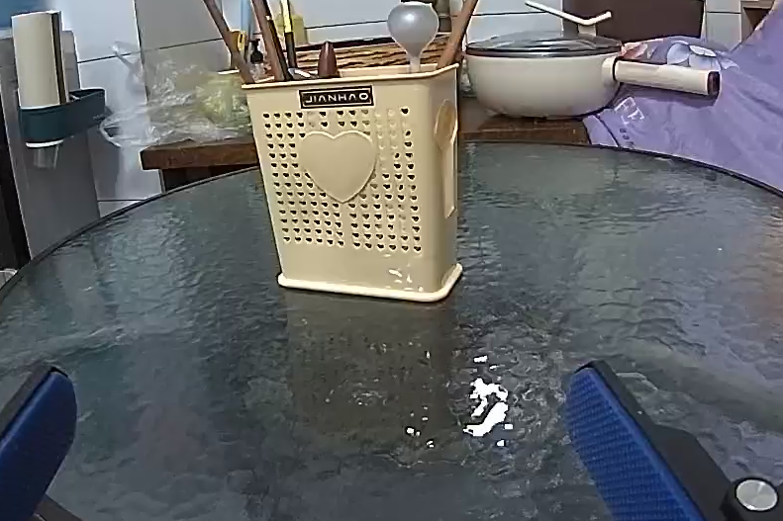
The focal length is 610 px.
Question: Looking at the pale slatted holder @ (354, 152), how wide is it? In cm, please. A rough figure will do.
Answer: 14 cm

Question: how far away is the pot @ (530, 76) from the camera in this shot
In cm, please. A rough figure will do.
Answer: 91 cm or so.

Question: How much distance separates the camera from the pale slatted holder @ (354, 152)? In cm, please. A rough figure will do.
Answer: Approximately 40 cm.

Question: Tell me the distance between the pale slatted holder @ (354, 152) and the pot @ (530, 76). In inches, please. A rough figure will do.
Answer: Straight line: 24 in.

